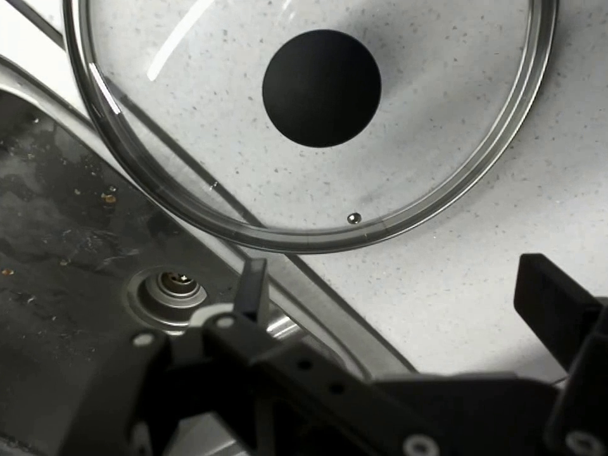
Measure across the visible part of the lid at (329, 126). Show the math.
Physical span: about 27.5 cm
Edge pixels: (97, 126), (519, 126)
Apparent span = 519 - 97 = 422 px
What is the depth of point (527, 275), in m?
0.153
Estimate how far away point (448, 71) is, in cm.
29.1
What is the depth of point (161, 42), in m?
0.274
